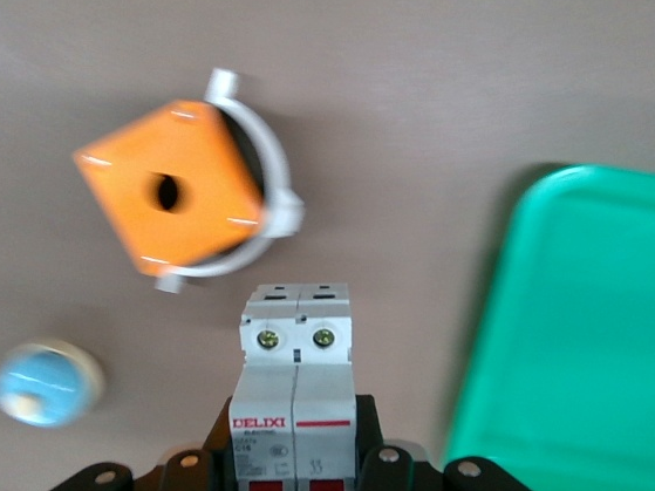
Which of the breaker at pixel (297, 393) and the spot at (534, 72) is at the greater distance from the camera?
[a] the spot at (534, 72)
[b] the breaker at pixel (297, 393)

a

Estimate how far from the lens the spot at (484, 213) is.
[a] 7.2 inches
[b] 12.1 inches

b

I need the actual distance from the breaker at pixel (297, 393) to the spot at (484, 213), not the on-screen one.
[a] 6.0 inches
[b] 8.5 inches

b

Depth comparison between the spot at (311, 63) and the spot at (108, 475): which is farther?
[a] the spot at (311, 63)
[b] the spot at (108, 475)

a

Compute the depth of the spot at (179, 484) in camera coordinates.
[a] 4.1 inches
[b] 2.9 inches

a

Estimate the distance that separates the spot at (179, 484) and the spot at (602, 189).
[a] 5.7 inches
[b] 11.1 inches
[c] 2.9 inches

b

